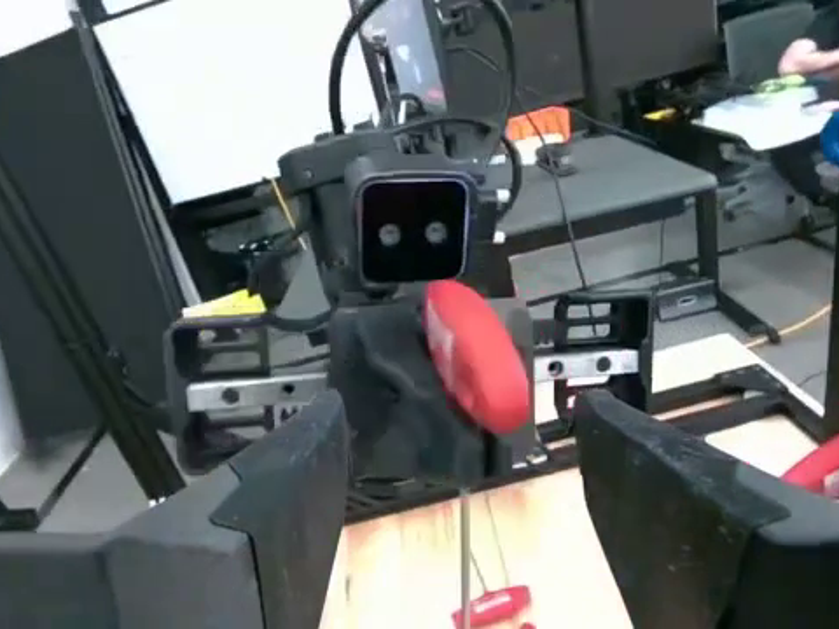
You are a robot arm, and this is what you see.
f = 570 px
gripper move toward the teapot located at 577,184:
Teapot not visible
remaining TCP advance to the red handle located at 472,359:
2.0 cm
